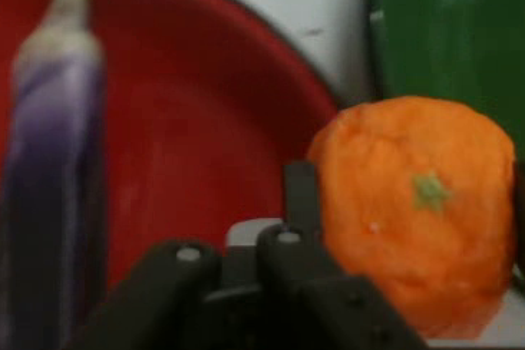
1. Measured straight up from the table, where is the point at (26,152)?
~3.8cm
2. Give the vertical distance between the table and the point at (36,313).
~3.8cm
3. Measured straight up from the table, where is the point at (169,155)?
~0.0cm
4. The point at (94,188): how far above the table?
~2.6cm
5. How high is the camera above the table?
~29.1cm
